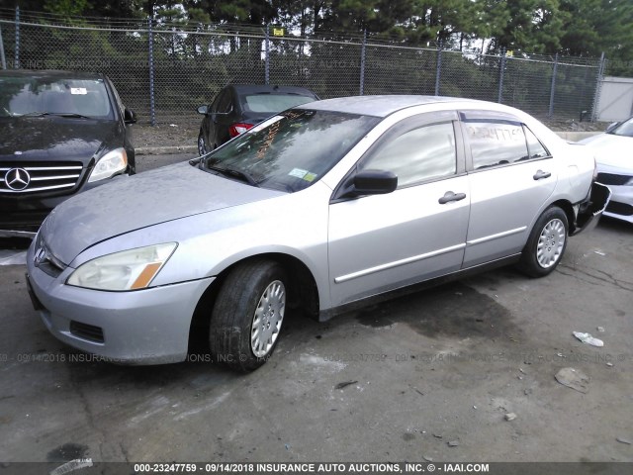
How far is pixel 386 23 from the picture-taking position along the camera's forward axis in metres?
16.9

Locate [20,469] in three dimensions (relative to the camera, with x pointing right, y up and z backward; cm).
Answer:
(-135, -106, -251)

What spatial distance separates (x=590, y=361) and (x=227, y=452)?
2.50m

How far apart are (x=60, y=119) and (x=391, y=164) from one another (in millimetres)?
3917

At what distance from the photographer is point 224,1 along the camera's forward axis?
16.2m

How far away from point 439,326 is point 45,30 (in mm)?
12271

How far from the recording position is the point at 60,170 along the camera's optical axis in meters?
4.98

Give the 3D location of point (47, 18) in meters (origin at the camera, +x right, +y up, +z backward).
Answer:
(-6.75, 5.51, -13.83)

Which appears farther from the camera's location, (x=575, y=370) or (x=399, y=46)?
(x=399, y=46)

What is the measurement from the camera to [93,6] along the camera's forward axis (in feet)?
52.2

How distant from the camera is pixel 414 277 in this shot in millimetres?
4027

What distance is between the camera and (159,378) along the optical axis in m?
3.28

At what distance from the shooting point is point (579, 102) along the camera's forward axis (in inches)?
781

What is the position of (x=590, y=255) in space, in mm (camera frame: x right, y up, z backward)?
(2965, -198, -5941)

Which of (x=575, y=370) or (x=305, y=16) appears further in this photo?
(x=305, y=16)

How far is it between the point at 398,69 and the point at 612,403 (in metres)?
13.7

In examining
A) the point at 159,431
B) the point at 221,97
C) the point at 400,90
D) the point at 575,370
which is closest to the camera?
the point at 159,431

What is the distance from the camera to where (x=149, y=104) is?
13.7 metres

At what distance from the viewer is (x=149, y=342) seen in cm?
295

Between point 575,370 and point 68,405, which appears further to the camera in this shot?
point 575,370

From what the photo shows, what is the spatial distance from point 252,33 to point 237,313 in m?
13.3

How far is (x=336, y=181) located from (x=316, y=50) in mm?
12179

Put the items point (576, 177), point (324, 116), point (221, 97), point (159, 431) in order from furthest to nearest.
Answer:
1. point (221, 97)
2. point (576, 177)
3. point (324, 116)
4. point (159, 431)
